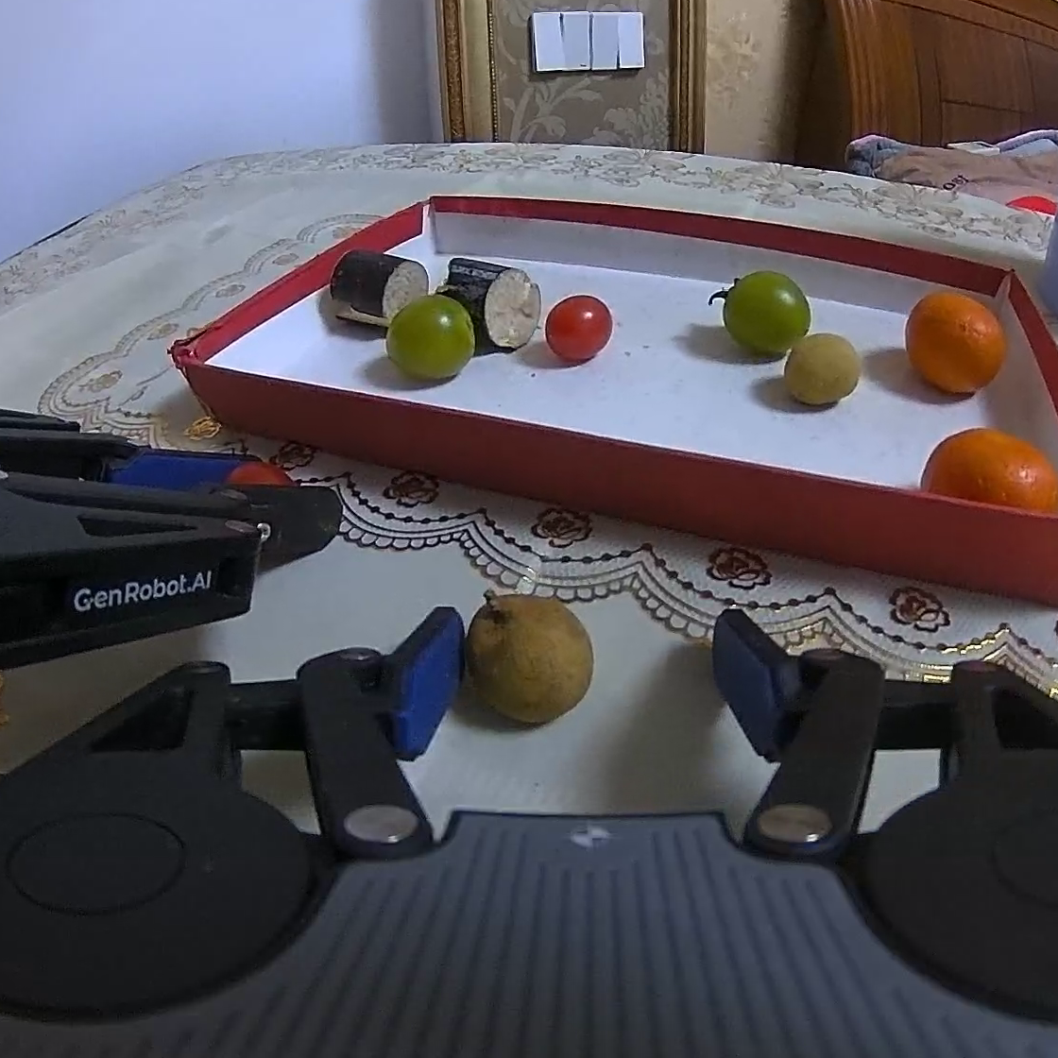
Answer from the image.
**I'm curious how wide the small red tomato at (578, 327) is. [cm]**
Best guess: 2.8 cm.

**2 cm of clearance, enough for the green fruit at (431, 339)? True or false?**
False

**I need to know which is nearer the camera, the tan fruit at (525, 646) or the green fruit at (431, 339).**
The tan fruit, by the look of it.

